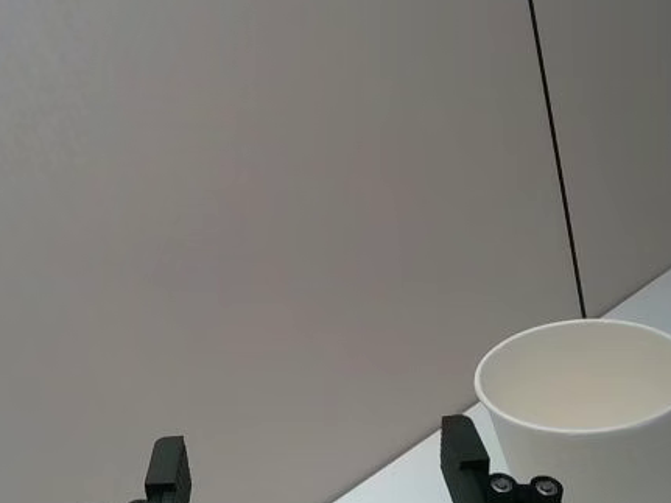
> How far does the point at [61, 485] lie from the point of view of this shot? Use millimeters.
300 millimeters
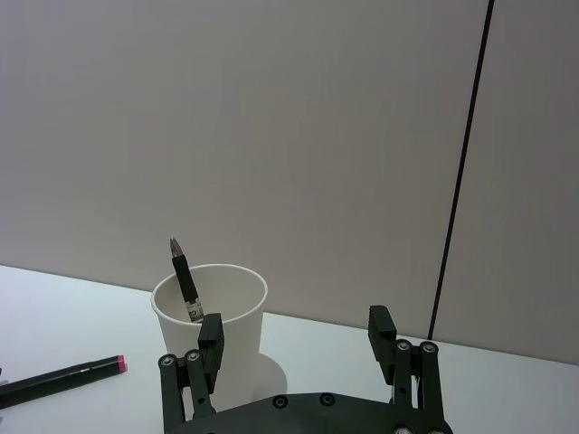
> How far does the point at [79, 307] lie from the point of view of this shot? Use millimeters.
440 millimeters
